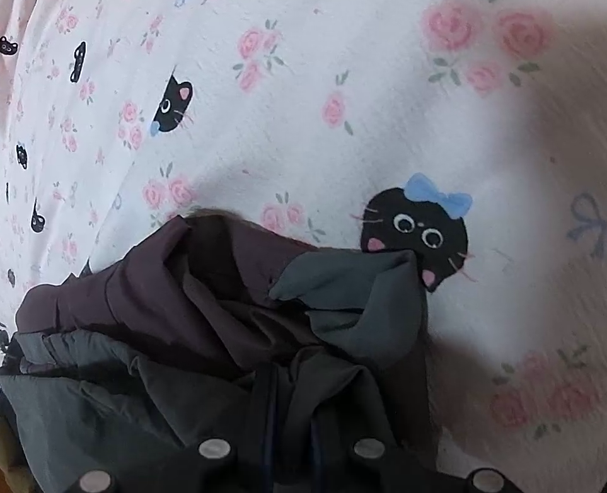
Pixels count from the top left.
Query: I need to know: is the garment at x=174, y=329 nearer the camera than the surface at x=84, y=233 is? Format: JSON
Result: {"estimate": true}
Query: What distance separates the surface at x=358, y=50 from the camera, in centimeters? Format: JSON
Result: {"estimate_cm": 9.2}
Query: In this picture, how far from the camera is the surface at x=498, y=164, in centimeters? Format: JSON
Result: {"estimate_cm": 7.8}
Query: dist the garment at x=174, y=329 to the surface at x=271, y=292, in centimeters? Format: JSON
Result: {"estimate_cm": 4.0}
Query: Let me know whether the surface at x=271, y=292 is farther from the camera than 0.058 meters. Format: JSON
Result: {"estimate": true}
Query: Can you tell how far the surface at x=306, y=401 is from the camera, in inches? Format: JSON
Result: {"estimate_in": 3.8}
